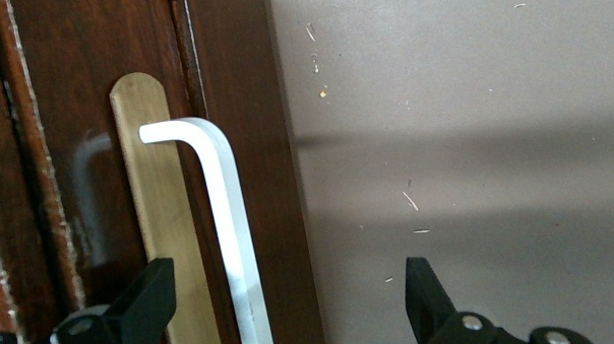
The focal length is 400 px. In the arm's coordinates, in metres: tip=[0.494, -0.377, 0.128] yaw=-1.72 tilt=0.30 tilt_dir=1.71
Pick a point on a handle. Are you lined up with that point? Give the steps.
Handle: pixel (226, 215)
Going straight down, the gripper lands at: (353, 170)
Gap right in the image ≈ -0.018 m
Gap up in the image ≈ 0.028 m, ignoring height (the point only appears below the landing spot because of the viewpoint)
Image right, in the arm's axes = (cos(yaw), sin(yaw)) = (cos(-1.72), sin(-1.72)) = (-0.149, -0.989)
Image up, in the arm's axes = (-sin(yaw), cos(yaw)) = (0.989, -0.149)
Move = gap right * image right + gap up * image up = -0.018 * (-0.149, -0.989) + 0.028 * (0.989, -0.149) = (0.030, 0.014) m
Target = tip + move = (0.494, -0.377) + (0.030, 0.014) = (0.524, -0.363) m
Length of the move = sqrt(0.030^2 + 0.014^2) = 0.033 m
Lined up (within 0.02 m)? 0.033 >= 0.02, so no
